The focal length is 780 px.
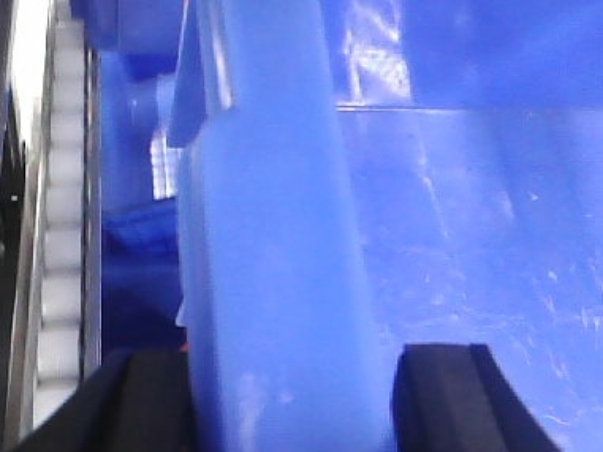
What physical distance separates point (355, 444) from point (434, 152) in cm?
24.9

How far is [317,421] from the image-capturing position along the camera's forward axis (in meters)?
0.09

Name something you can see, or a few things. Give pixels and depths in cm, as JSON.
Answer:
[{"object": "large glossy blue plastic bin", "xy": [557, 220], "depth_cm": 32.1}]

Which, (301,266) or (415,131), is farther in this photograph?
(415,131)

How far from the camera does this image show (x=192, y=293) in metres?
0.10

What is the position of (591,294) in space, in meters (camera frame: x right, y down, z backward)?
(0.112, 0.026, -0.311)

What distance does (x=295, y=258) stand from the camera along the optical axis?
0.10m

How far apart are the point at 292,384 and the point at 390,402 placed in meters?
0.01

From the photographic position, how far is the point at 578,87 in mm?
329

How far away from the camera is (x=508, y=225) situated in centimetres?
31.7

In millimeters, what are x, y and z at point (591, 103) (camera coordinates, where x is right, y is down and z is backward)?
(126, -54, -342)

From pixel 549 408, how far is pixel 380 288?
72mm

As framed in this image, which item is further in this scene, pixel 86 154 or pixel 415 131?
pixel 86 154

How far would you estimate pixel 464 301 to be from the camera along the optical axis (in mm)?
300

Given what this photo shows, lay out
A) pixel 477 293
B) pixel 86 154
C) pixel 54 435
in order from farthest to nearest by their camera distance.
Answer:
pixel 86 154
pixel 477 293
pixel 54 435

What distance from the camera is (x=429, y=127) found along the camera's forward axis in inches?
13.10

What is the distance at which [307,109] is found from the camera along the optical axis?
0.361ft

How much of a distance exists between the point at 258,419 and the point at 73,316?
393mm
